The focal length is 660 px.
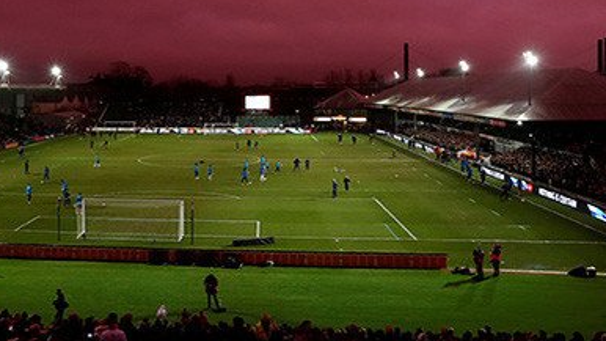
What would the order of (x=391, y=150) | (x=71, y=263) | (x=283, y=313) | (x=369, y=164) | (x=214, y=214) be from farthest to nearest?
(x=391, y=150) → (x=369, y=164) → (x=214, y=214) → (x=71, y=263) → (x=283, y=313)

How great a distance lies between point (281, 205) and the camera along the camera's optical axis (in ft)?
142

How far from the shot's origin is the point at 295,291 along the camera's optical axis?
2489 cm

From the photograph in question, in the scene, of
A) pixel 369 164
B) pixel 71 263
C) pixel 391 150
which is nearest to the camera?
pixel 71 263

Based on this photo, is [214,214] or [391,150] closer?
[214,214]

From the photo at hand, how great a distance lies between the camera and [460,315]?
23.2 metres

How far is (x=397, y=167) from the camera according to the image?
6506 centimetres

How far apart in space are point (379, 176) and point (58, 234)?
31796 mm

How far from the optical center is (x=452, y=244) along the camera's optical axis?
34.2 metres

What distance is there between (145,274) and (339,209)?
59.5 ft

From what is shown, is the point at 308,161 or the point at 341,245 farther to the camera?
the point at 308,161

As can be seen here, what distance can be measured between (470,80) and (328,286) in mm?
62284

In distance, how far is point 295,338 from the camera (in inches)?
488

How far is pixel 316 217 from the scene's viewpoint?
39.7 m

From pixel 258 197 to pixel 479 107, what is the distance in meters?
27.6

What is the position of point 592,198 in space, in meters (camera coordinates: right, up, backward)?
(16.08, -1.50, -41.63)

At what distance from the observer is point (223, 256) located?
92.4ft

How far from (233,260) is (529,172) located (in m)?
34.4

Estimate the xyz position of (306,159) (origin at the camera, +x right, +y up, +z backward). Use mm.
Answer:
(222, 1129, -68231)

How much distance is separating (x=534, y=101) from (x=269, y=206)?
2512 centimetres

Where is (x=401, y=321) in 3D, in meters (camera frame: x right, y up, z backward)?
(2.98, -4.76, -22.32)

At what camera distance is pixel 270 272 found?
2741cm

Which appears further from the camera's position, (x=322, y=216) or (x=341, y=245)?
(x=322, y=216)
